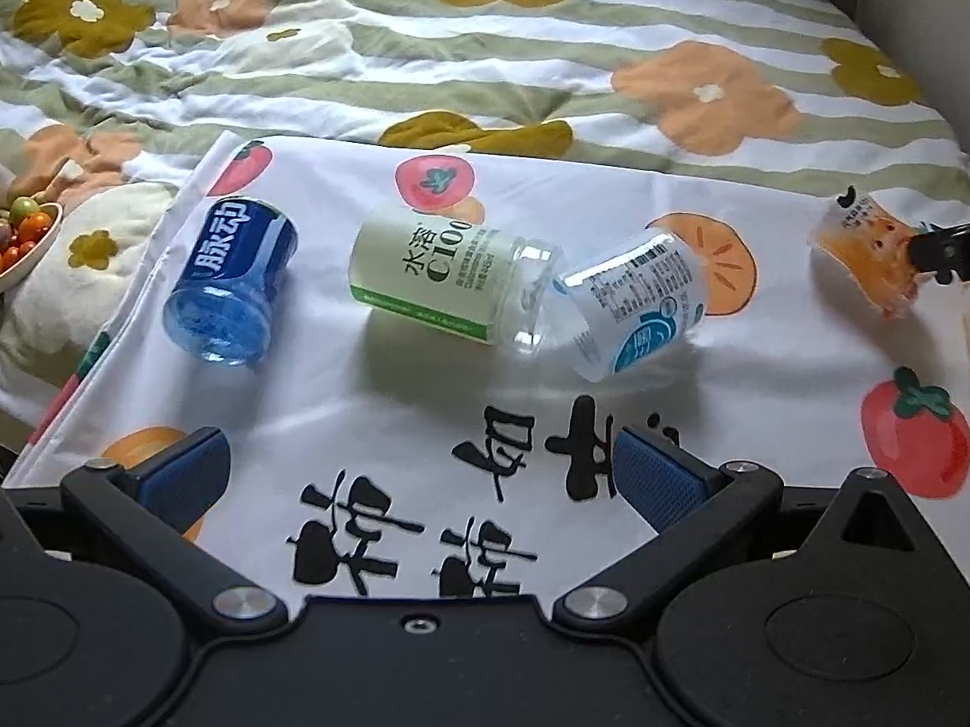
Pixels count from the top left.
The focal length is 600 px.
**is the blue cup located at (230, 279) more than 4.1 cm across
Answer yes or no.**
yes

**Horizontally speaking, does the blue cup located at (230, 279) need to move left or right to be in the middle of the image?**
right

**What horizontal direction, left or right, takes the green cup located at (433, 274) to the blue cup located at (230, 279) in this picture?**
left

